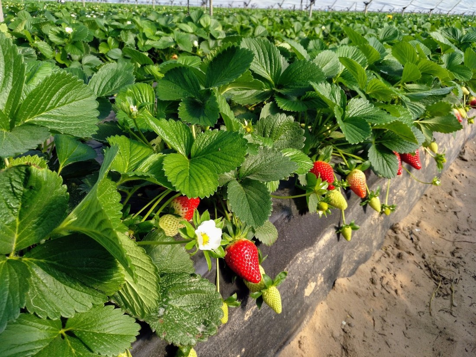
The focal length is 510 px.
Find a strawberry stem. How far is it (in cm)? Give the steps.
Position in the image: (162, 242)
Edge pixels: (135, 242), (193, 240)
Apparent span = sqrt((193 - 135)^2 + (242 - 240)^2) = 58 px
True span: about 4.8 cm
Distance = focal length * true span / apparent span = 510 * 4.8 / 58 = 42.2 cm
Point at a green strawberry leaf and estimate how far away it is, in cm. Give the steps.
Position in the image: (97, 217)
Edge pixels: (106, 152), (130, 274)
Apparent span = sqrt((130 - 106)^2 + (274 - 152)^2) = 124 px
True span: about 8.1 cm
Distance = focal length * true span / apparent span = 510 * 8.1 / 124 = 33.3 cm
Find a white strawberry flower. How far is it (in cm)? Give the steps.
Position in the image: (208, 235)
Edge pixels: (207, 220), (209, 250)
Apparent span = sqrt((209 - 207)^2 + (250 - 220)^2) = 30 px
True span: about 2.4 cm
Distance = focal length * true span / apparent span = 510 * 2.4 / 30 = 40.8 cm
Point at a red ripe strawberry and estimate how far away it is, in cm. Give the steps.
Position in the image: (244, 260)
Edge pixels: (233, 241), (256, 283)
Apparent span = sqrt((256 - 233)^2 + (283 - 241)^2) = 48 px
True span: about 4.7 cm
Distance = focal length * true span / apparent span = 510 * 4.7 / 48 = 49.9 cm
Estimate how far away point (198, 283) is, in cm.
44.1
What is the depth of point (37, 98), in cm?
41.0
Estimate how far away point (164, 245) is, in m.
0.447
